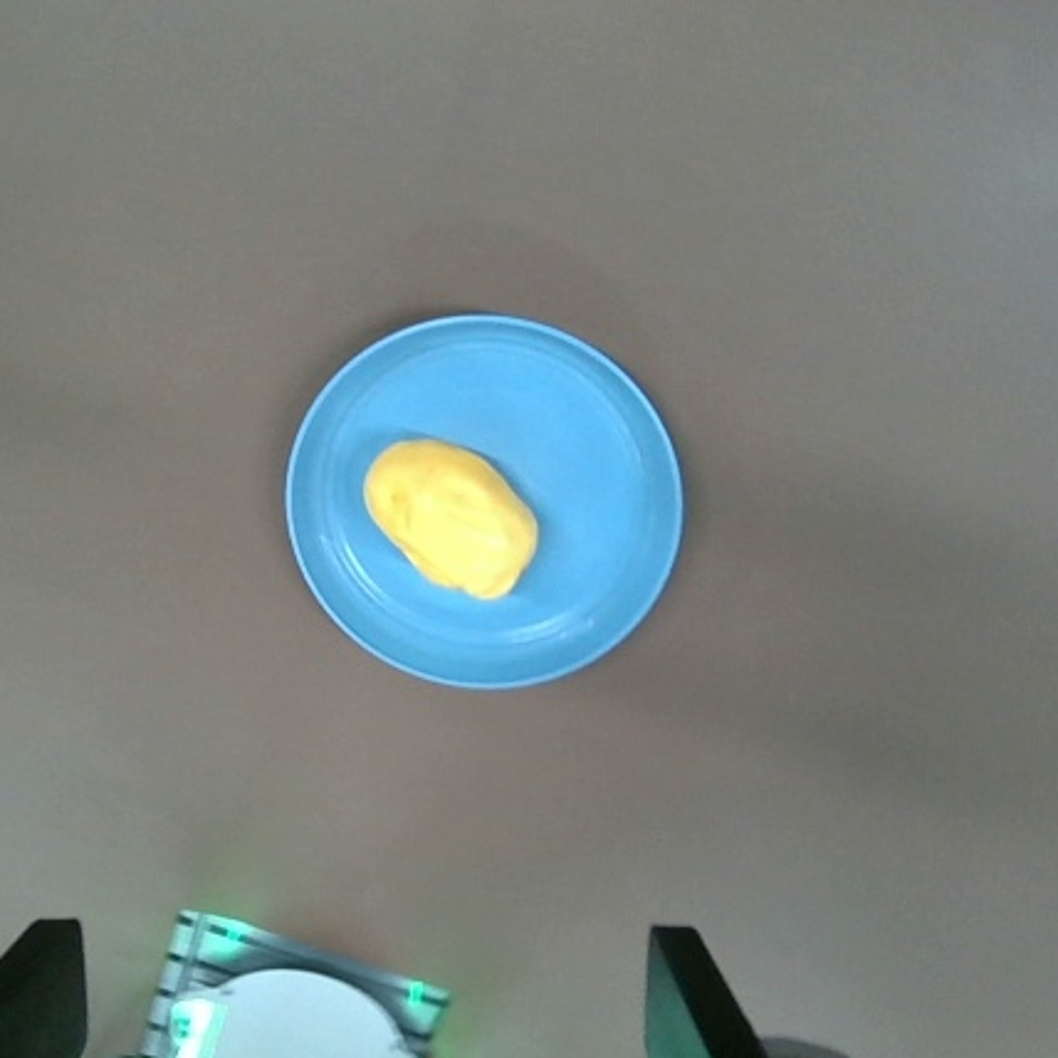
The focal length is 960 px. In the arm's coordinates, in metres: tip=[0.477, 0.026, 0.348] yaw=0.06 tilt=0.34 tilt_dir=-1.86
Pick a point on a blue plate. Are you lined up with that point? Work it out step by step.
Blue plate: at (512, 389)
Spot straight below the gripper: (490, 429)
Gap right in the image ≈ 0.010 m
Gap up in the image ≈ 0.019 m
Image right, in the arm's axes = (cos(yaw), sin(yaw)) = (cos(0.06), sin(0.06)) = (0.998, 0.060)
Image up, in the arm's axes = (-sin(yaw), cos(yaw)) = (-0.060, 0.998)
Move = gap right × image right + gap up × image up = 0.010 × (0.998, 0.060) + 0.019 × (-0.060, 0.998) = (0.009, 0.020) m
Target = tip + move = (0.477, 0.026) + (0.009, 0.020) = (0.486, 0.046) m
Length of the move = √(0.009² + 0.020²) = 0.022 m
Lined up (within 0.02 m)? 0.022 ≥ 0.02, so no
